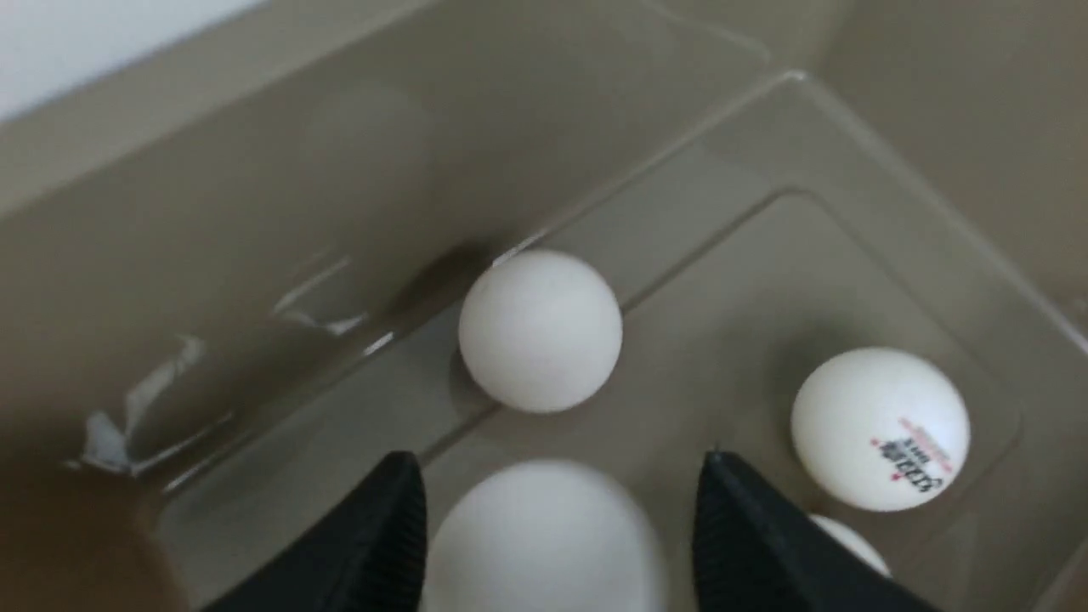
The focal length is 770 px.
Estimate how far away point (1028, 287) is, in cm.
24.5
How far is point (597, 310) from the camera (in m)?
0.18
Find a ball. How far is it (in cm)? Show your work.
Pixel: (541, 320)
Edges: (468, 369), (613, 296)
Apparent size = √((613 − 468)² + (369 − 296)²) = 162 px
True size ≈ 4.0 cm
Distance from the camera = focal length × true size / apparent size = 770 × 4.0 / 162 = 19.0 cm
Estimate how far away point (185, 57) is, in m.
0.12
